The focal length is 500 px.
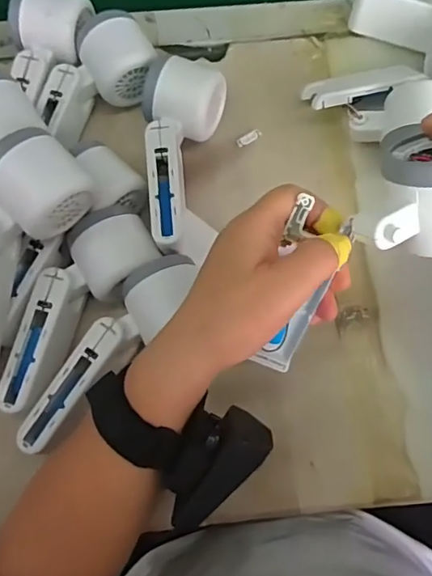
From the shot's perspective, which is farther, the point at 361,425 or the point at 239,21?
the point at 239,21

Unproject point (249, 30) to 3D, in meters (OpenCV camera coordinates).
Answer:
(0.031, -0.239, 0.461)

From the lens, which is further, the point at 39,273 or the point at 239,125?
the point at 239,125

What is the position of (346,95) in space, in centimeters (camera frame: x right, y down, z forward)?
(10.8, -15.9, 40.6)

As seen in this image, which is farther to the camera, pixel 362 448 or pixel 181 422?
pixel 362 448

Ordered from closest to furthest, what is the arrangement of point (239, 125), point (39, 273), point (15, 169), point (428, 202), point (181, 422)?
1. point (428, 202)
2. point (181, 422)
3. point (15, 169)
4. point (39, 273)
5. point (239, 125)

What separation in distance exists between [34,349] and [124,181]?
13.8 centimetres

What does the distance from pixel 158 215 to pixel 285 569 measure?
0.28m

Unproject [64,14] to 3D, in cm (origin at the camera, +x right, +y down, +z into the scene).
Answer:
(-12.0, -21.8, 40.4)

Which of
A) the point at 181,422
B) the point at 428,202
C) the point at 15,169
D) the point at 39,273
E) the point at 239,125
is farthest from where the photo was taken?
the point at 239,125

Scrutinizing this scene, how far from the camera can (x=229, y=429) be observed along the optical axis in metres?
0.28

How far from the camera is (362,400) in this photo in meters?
0.38

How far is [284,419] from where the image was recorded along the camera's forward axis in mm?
376

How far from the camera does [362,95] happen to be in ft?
1.33

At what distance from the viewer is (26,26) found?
1.336ft

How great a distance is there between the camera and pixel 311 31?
0.45m

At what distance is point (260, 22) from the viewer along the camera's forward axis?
462 mm

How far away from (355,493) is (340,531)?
0.08m

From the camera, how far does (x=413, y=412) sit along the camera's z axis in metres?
0.37

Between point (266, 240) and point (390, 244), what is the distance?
62 millimetres

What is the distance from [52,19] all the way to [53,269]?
0.664 feet

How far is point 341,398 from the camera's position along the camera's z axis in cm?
37.6
